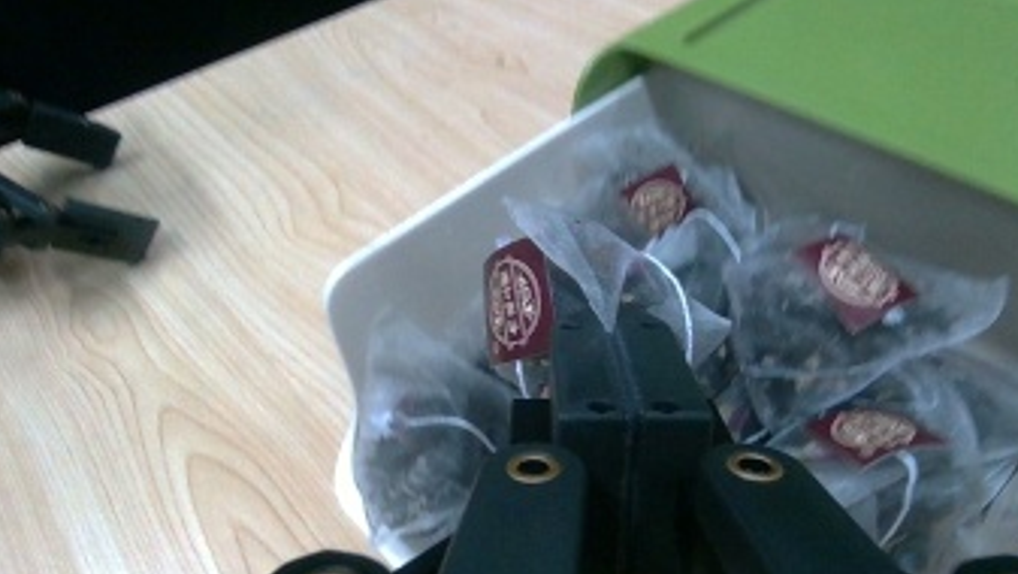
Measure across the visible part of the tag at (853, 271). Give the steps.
Real size: about 1.8 cm
Edges: (832, 239), (883, 314)
Size in pixels = sqrt((883 - 832)^2 + (314 - 239)^2) = 91 px
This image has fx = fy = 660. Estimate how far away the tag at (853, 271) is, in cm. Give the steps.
Distance from the camera = focal length * real size / size in pixels = 660 * 1.8 / 91 = 13.1 cm
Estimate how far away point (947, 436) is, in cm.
13.0
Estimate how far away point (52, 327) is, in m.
0.29
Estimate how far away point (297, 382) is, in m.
0.27
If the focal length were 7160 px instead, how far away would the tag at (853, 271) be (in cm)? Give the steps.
Distance from the camera = focal length * real size / size in pixels = 7160 * 1.8 / 91 = 141.6 cm
